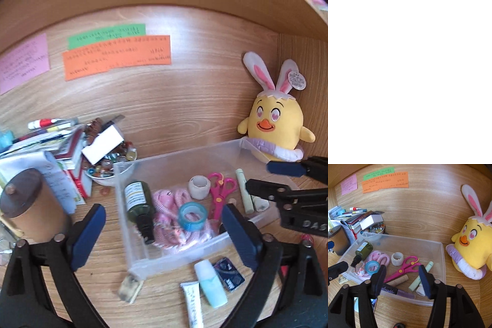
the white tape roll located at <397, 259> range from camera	237 mm
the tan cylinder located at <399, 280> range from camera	181 mm
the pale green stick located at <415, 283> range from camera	176 mm
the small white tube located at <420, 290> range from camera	158 mm
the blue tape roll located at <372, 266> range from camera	177 mm
